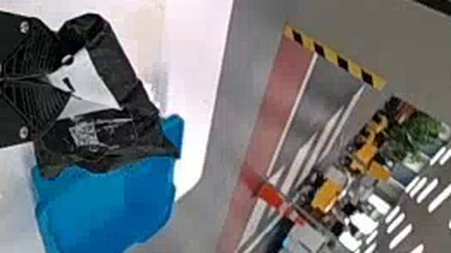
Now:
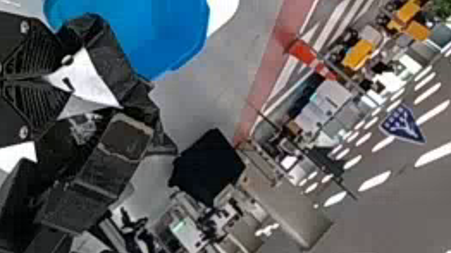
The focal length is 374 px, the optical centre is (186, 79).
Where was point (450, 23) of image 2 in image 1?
[408, 162]
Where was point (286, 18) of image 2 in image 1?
[252, 160]
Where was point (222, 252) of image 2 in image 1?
out of view
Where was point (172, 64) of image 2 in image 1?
[142, 237]
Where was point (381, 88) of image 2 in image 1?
[354, 230]
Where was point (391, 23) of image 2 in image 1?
[354, 163]
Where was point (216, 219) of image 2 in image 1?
out of view
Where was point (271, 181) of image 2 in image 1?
out of view
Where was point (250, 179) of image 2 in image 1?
out of view
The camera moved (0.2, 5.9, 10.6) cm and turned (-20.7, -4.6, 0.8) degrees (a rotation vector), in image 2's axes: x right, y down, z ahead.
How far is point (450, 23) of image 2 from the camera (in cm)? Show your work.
In image 1: (408, 162)
Lens distortion: small
Corrected for the turn = (408, 162) rotated by (20.7, 4.6, -0.8) degrees = (448, 22)
Parallax in x = 448 - 450 = -2 px, too small to triangulate
Depth ~ 885.0 cm
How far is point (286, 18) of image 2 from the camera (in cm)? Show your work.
In image 1: (252, 160)
Lens distortion: small
Corrected for the turn = (252, 160) rotated by (20.7, 4.6, -0.8) degrees = (283, 22)
Parallax in y = 22 - 18 = 4 px, too small to triangulate
Depth ~ 414.3 cm
